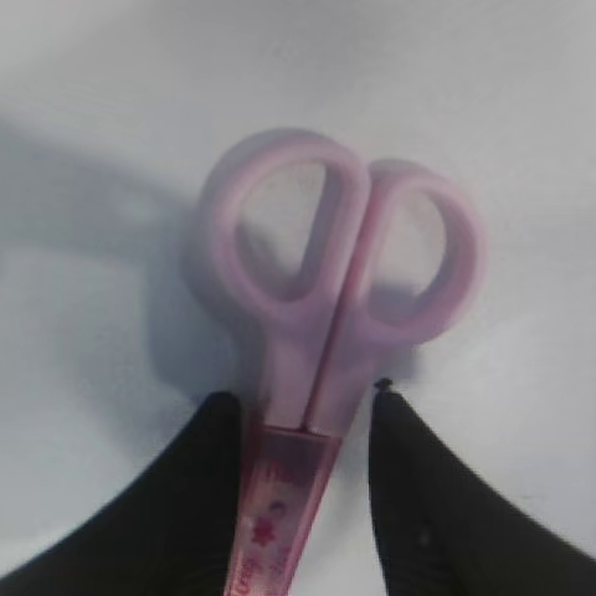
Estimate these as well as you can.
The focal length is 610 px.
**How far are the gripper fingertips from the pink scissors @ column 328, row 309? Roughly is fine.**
3 centimetres.

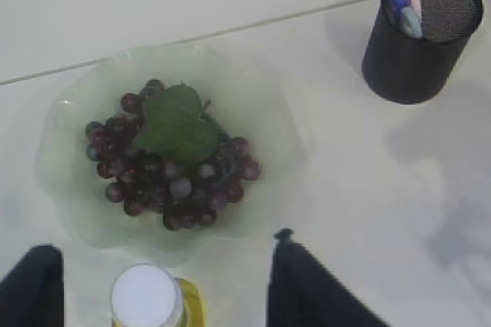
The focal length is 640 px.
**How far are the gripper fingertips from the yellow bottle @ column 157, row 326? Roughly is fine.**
25 centimetres.

